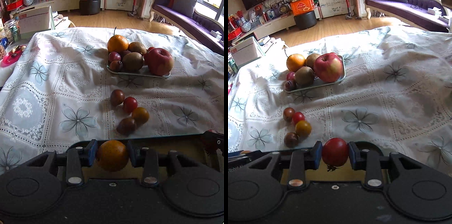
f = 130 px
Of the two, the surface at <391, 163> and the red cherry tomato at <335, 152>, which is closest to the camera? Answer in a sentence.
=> Between the surface at <391, 163> and the red cherry tomato at <335, 152>, the one closer to the camera is the surface at <391, 163>.
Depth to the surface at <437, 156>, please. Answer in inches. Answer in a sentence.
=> Along the camera's viewing axis, the surface at <437, 156> is 6.6 inches out.
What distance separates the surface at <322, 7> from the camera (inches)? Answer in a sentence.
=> The surface at <322, 7> has a depth from the camera of 80.7 inches.
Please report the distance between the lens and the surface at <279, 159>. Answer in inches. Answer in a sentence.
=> The distance between the lens and the surface at <279, 159> is 3.3 inches.
